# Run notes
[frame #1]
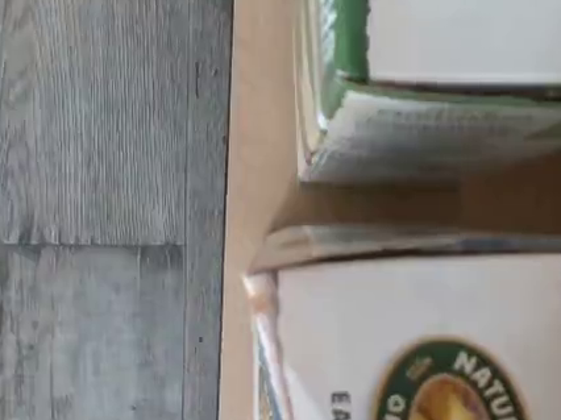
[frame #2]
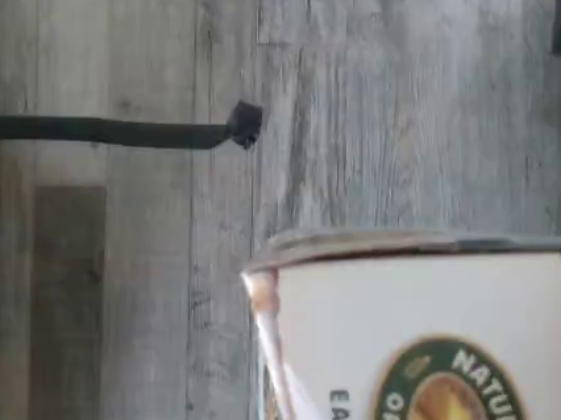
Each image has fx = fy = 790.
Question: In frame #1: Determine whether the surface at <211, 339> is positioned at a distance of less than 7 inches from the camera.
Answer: nope

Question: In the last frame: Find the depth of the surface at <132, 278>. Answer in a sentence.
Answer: The photo places the surface at <132, 278> at a depth of 23.8 inches.

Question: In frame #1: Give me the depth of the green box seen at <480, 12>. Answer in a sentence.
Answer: The z-distance from the camera to the green box seen at <480, 12> is 4.6 inches.

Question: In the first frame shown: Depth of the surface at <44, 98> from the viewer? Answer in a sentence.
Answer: The photo places the surface at <44, 98> at a depth of 15.9 inches.

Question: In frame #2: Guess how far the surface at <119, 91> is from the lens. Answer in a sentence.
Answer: The surface at <119, 91> appears at a camera distance of 24.1 inches.

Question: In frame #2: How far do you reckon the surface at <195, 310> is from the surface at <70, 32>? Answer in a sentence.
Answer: The straight-line distance between the surface at <195, 310> and the surface at <70, 32> is 9.3 inches.

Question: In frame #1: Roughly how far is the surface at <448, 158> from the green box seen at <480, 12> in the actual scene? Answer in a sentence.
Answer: The green box seen at <480, 12> lies at a distance from the surface at <448, 158> of about 3.7 inches.

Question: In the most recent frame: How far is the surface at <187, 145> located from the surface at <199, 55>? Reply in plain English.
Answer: Straight-line distance, the surface at <187, 145> to the surface at <199, 55>: 2.7 inches.

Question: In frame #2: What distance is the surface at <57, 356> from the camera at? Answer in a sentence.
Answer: Along the camera's viewing axis, the surface at <57, 356> is 23.8 inches out.

